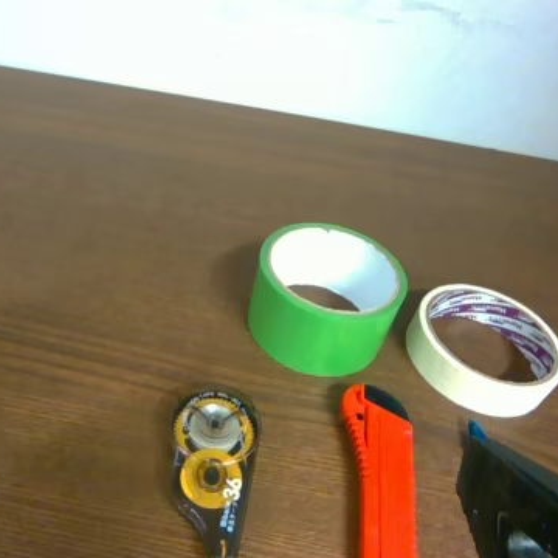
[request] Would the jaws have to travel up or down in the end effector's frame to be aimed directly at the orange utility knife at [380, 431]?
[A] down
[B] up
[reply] [A]
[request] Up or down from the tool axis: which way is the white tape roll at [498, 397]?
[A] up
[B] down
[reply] [B]
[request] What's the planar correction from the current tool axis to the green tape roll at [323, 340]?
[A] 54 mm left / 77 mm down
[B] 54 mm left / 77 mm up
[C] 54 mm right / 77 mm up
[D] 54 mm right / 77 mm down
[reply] [D]
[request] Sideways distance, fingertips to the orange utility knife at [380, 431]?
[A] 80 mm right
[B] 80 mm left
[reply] [A]
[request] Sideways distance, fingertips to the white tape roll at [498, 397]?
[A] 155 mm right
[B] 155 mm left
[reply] [A]
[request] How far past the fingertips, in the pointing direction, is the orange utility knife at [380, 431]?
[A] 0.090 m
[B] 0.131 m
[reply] [B]
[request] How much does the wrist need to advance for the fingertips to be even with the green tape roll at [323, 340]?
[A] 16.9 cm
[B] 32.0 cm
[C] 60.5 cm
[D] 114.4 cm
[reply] [A]
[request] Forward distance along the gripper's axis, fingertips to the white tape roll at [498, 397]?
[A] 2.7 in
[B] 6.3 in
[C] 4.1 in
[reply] [B]
